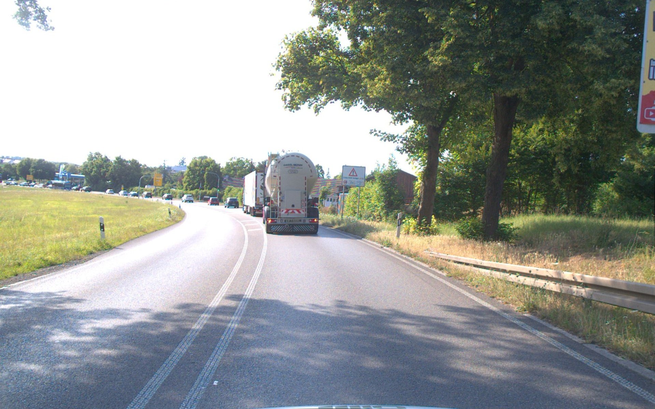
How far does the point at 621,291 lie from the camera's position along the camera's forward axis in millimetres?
6878

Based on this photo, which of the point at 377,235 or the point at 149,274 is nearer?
the point at 149,274

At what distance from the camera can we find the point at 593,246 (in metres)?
12.4

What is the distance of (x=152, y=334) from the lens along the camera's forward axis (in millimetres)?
6377

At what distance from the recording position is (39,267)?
13222 millimetres

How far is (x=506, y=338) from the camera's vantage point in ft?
20.8

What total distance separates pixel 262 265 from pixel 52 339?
7.39 meters

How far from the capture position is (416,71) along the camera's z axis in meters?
14.8

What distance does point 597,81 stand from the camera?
1153cm

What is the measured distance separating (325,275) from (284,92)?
1003 centimetres

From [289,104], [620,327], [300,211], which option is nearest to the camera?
[620,327]

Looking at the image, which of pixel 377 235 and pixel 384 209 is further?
pixel 384 209

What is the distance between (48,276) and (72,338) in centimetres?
600

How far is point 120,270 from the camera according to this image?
39.8 ft

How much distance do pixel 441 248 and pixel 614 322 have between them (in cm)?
865

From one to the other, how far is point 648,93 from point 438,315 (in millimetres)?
7045

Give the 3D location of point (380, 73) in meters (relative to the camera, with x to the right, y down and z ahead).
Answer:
(1.39, -3.55, 16.01)

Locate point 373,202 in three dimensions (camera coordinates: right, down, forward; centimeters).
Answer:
(278, 9, 3782)

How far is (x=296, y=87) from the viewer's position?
20.3m

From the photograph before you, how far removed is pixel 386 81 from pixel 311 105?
781 cm

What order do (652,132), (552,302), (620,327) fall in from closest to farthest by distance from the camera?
(620,327), (552,302), (652,132)

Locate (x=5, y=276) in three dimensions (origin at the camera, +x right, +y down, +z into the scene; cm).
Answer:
(-680, 149, 1144)

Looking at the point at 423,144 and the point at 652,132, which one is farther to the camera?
the point at 423,144
